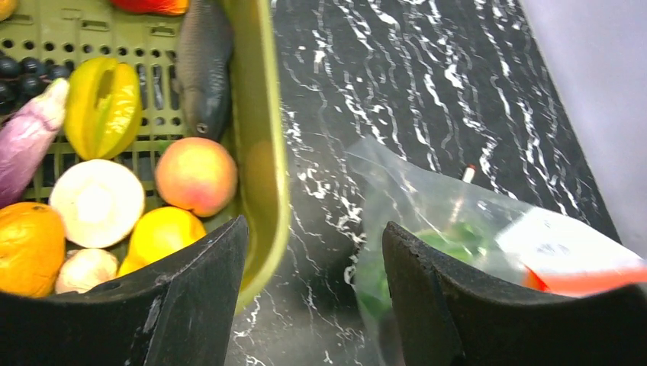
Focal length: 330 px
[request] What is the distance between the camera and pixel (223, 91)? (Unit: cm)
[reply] Somewhere near 32.5 centimeters.
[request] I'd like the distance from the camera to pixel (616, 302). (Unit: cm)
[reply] Somewhere near 3.6 centimeters.
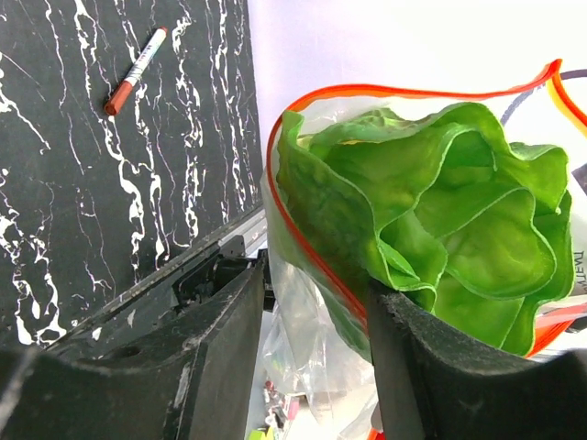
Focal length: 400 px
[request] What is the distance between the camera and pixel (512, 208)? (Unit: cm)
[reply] Somewhere near 14.2 centimeters.
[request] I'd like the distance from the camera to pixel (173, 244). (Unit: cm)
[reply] Somewhere near 50.8 centimeters.
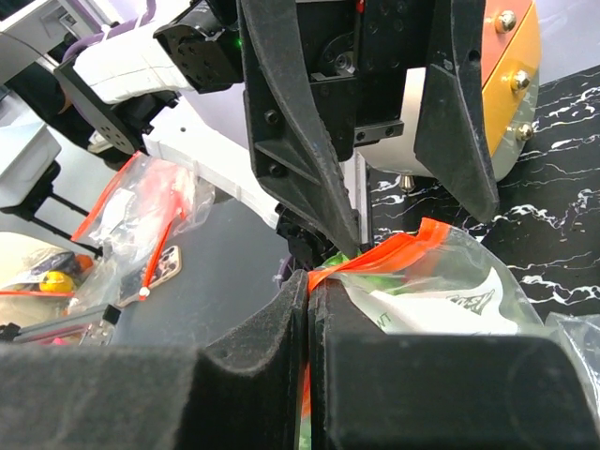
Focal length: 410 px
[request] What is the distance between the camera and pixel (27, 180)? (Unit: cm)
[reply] Somewhere near 176.1 centimeters.
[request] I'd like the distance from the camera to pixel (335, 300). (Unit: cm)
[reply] Somewhere near 10.9 centimeters.
